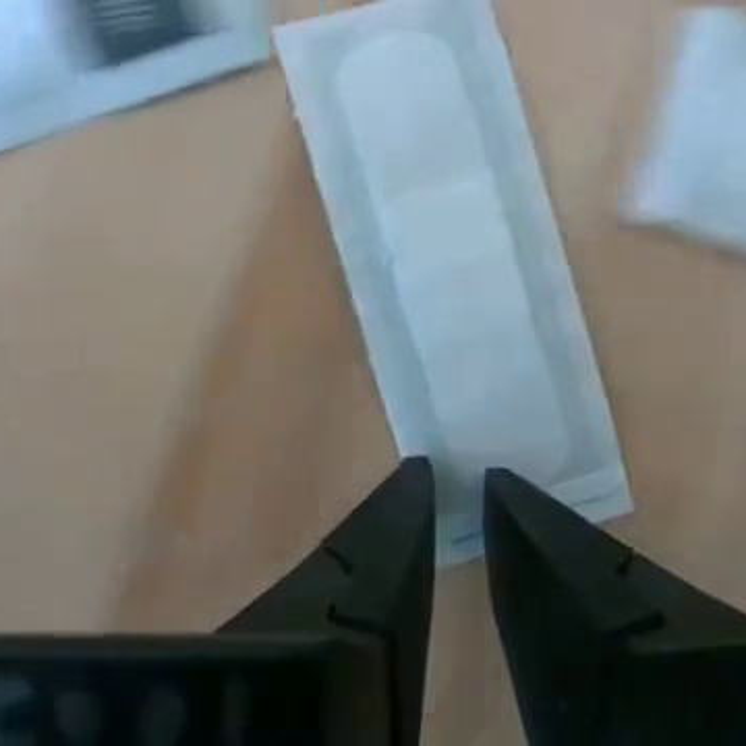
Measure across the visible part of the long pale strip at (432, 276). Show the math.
Real size ≈ 2.9 cm
Edges: (353, 300), (560, 239)
Apparent size = √((560 - 353)² + (300 - 239)²) = 216 px
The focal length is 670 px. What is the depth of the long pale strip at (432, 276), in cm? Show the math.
Depth = focal length × real size / apparent size = 670 × 2.9 / 216 = 9.0 cm
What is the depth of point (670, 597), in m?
0.065
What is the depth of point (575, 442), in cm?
9.0
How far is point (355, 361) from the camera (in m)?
0.092
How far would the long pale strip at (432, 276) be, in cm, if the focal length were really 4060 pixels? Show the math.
Depth = focal length × real size / apparent size = 4060 × 2.9 / 216 = 54.5 cm
